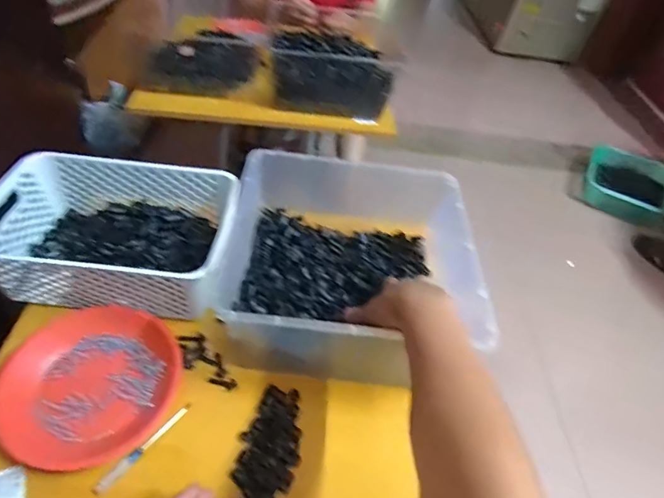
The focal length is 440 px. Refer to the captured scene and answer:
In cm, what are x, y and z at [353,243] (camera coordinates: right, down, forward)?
(3.3, -0.9, 69.3)

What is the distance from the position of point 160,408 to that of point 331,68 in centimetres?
82.1

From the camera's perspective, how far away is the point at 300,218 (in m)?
0.71

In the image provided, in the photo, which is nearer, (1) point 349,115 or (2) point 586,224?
(1) point 349,115

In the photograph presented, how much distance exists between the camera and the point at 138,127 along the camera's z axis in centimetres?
150.4

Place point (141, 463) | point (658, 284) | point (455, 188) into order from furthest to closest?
point (658, 284)
point (455, 188)
point (141, 463)

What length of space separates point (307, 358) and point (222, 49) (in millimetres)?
807

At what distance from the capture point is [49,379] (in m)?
0.49

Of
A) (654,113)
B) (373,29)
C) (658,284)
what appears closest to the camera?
(373,29)

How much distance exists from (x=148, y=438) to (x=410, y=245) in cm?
45.5

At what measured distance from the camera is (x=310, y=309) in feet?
1.77

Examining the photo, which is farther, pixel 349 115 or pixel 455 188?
pixel 349 115

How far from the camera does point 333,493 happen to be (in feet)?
1.49

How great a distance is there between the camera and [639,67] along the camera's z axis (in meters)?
2.35

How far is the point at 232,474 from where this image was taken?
464 millimetres

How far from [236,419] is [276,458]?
0.216 ft

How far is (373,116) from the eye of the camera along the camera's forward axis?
3.386 feet

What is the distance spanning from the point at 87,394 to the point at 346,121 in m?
0.77

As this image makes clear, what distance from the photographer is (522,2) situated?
95.91 inches

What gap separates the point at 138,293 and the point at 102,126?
1334 millimetres

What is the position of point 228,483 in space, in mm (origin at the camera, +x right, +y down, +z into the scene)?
(-110, 248, 458)

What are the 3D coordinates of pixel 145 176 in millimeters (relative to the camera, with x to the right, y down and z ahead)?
(-281, -109, 644)

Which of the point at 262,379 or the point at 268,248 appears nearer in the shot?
the point at 262,379
